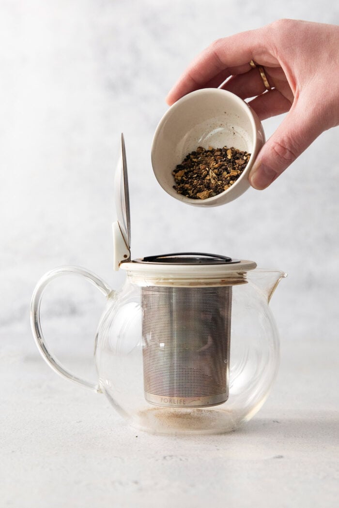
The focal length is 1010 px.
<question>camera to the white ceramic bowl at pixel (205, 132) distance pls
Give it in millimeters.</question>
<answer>593 millimeters or so.</answer>
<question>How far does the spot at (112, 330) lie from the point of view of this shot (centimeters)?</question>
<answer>About 54.5 centimeters.</answer>
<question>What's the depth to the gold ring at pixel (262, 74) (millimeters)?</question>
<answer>It's about 638 millimeters away.</answer>
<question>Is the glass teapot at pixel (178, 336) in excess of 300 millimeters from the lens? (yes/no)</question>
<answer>yes</answer>
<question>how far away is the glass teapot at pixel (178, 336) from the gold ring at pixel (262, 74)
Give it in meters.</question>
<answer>Straight line: 0.200 meters.</answer>
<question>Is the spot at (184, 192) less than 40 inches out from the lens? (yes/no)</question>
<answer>yes</answer>
